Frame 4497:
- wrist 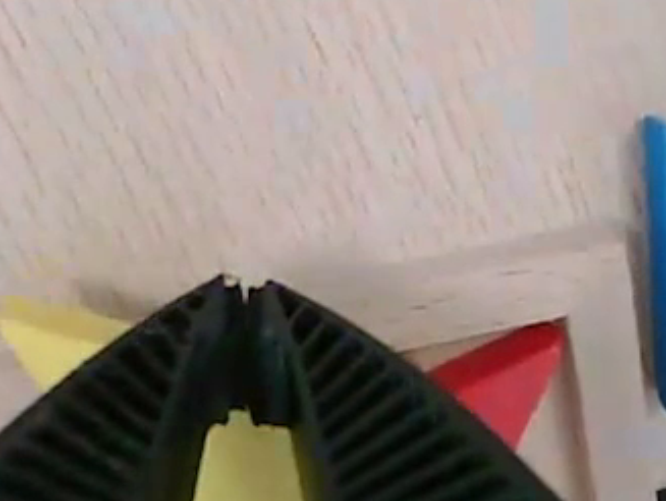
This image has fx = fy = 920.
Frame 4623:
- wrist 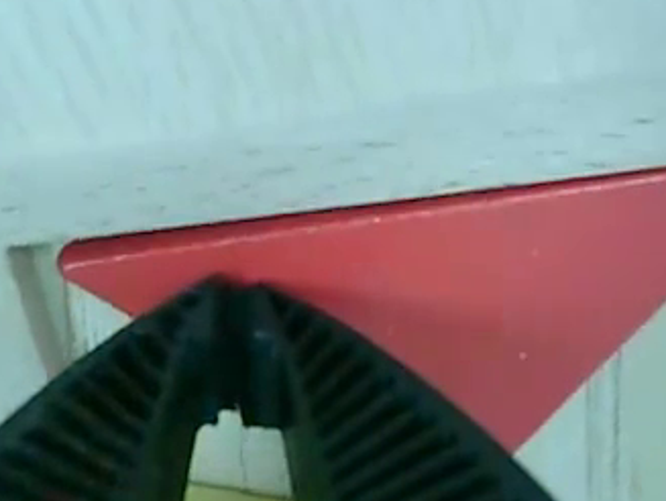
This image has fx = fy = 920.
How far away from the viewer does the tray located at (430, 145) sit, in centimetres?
11.9cm
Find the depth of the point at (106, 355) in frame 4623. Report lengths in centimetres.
10.8cm
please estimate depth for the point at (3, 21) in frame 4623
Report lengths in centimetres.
11.2cm
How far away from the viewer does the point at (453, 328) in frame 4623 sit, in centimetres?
12.9cm
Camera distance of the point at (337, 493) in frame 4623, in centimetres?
9.3cm
